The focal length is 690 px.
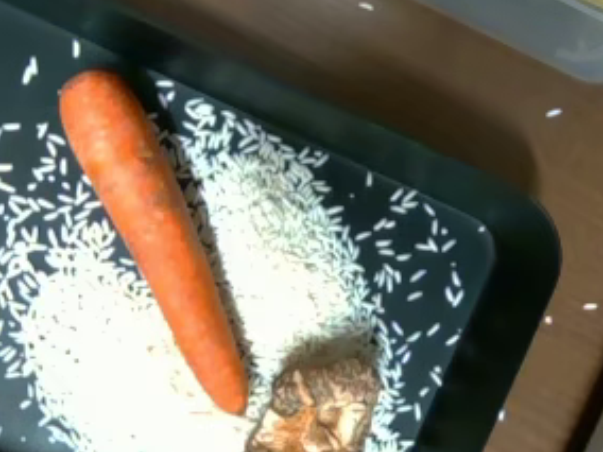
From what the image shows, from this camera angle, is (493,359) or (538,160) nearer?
(493,359)

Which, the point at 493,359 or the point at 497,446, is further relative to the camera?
the point at 497,446

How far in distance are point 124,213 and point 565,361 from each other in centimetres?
18.6

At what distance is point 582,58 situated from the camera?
0.267 metres

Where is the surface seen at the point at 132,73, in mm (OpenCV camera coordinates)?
(-65, -59, 268)

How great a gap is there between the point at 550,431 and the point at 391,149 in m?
0.136

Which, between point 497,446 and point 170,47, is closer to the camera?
point 170,47

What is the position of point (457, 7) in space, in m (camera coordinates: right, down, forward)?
(0.062, -0.087, 0.273)

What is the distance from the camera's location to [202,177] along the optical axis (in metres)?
0.269

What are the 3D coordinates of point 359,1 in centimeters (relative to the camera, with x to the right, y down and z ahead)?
(2.4, -9.1, 27.8)

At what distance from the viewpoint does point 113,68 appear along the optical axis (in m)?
0.267

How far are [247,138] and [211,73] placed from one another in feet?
0.098

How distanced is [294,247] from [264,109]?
5.4 cm

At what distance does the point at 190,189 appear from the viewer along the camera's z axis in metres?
0.269

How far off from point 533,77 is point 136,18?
0.159 m

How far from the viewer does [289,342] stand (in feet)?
0.889

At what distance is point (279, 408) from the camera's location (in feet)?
0.832

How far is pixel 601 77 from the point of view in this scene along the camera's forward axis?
277mm

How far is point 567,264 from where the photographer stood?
0.926 feet

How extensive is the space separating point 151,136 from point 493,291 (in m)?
0.145

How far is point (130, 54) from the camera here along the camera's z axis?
264 mm
